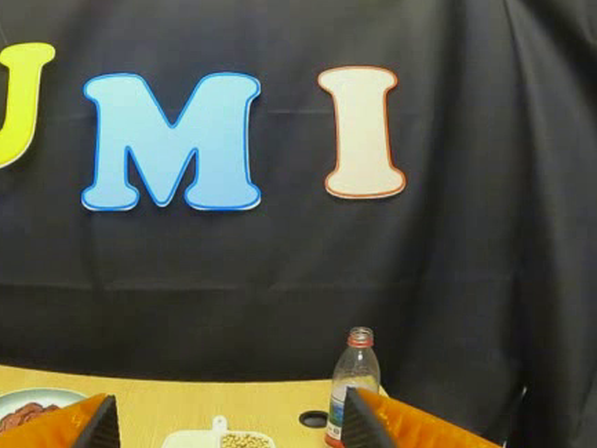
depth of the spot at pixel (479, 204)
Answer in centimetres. 87.1
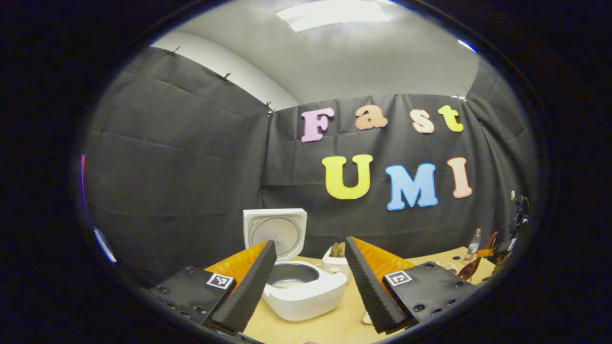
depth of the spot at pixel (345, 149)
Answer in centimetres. 106.3
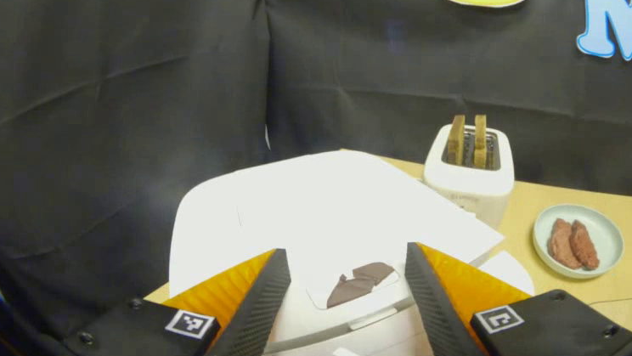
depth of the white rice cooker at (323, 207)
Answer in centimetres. 24.9
